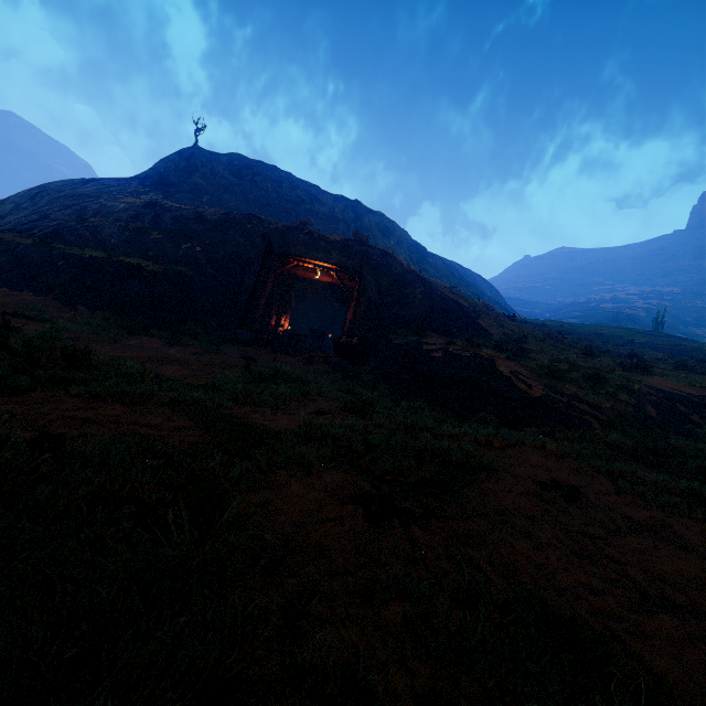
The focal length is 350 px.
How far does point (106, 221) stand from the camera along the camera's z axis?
69.8 ft

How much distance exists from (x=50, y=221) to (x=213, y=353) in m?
20.3

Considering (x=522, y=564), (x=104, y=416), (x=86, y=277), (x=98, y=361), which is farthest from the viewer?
(x=86, y=277)

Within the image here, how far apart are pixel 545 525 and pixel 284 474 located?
2613 millimetres

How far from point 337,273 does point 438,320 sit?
20.4ft

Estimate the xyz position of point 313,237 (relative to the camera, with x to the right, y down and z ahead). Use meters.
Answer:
(-2.59, -7.62, 23.33)

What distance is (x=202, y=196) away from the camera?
1537 inches

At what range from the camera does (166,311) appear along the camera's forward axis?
46.0 feet

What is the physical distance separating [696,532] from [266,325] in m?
15.9

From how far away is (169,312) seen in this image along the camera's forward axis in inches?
557

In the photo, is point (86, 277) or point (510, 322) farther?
point (510, 322)

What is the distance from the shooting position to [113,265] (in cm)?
1491

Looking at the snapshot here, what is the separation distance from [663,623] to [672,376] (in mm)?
16877

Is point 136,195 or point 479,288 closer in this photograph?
point 136,195

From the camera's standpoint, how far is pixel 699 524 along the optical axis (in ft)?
14.5

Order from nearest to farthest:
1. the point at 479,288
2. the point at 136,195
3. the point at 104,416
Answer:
the point at 104,416, the point at 136,195, the point at 479,288

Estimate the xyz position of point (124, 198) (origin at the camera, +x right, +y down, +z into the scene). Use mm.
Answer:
(-20223, -13693, 31188)

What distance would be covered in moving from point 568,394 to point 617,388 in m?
2.95

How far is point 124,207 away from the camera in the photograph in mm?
25062

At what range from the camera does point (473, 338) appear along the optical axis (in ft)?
58.9

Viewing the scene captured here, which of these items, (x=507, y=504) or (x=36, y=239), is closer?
(x=507, y=504)

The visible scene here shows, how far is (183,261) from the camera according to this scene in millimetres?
18578

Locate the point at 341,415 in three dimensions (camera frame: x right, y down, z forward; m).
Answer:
(-0.23, 1.24, 7.02)
